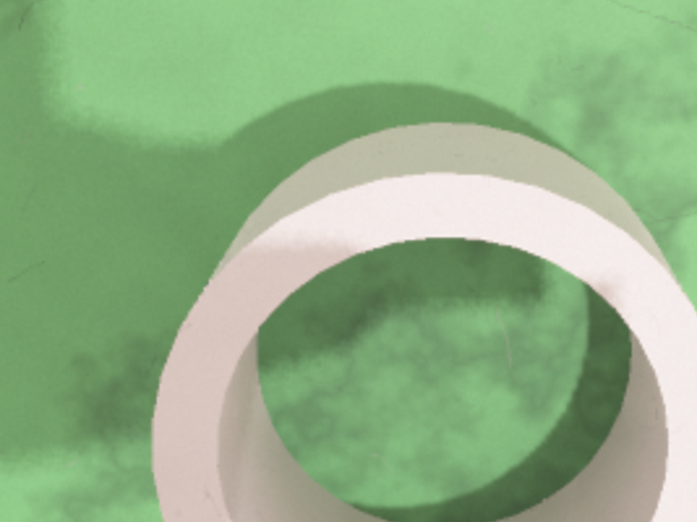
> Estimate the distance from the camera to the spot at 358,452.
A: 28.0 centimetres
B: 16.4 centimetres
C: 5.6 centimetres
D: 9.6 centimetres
A: 28.0 centimetres
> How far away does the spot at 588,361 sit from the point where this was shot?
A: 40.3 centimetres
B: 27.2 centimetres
B: 27.2 centimetres
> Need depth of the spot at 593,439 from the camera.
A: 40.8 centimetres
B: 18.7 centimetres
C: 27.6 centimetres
C: 27.6 centimetres
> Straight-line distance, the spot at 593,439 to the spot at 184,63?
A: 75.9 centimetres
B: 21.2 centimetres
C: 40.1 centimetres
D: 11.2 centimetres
D: 11.2 centimetres
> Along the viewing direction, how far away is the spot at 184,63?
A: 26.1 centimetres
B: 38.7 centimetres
A: 26.1 centimetres
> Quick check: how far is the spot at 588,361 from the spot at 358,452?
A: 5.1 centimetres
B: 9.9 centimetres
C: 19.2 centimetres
A: 5.1 centimetres
